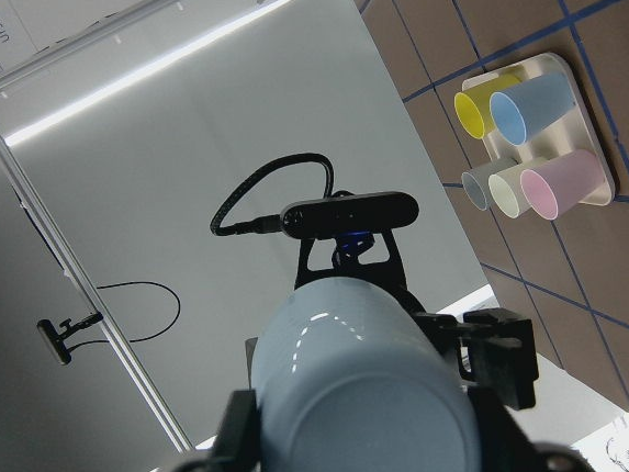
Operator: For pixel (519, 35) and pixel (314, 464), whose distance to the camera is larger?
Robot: Pixel (519, 35)
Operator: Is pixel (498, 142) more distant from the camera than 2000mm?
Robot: Nope
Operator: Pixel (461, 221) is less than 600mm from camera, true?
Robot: Nope
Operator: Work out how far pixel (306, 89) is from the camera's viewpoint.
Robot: 2391mm
